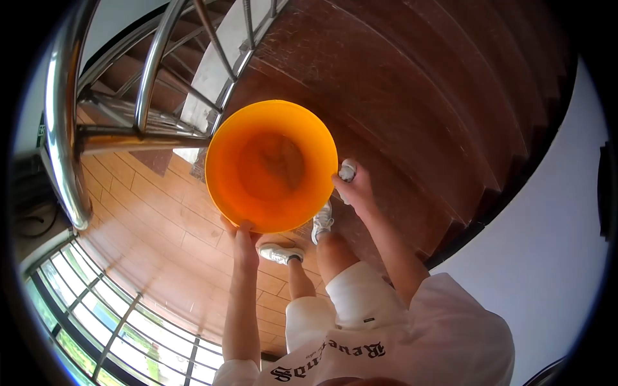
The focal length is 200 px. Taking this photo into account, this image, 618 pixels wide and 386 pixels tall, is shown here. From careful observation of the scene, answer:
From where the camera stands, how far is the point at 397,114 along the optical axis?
2.542ft

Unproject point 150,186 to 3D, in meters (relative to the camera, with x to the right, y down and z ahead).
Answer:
(-1.148, -0.043, 1.048)

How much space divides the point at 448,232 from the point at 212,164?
5.028 ft

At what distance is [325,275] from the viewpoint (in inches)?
21.83

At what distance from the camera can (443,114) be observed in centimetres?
76.1

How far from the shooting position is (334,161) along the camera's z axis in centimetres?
46.9

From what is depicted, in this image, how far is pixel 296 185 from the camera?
82.0cm

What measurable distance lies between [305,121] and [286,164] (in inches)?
13.52

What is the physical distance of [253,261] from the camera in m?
0.40

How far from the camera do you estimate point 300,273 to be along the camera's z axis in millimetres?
1029

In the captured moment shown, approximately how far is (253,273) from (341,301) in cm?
28.4

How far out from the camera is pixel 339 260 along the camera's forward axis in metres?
0.53

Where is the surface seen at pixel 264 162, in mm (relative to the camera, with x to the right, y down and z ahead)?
(-197, -122, 773)

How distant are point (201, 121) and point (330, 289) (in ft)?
2.90

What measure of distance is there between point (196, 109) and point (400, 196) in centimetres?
116.6

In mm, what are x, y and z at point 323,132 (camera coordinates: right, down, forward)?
(24, -138, 446)

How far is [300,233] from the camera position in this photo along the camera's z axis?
45.48 inches
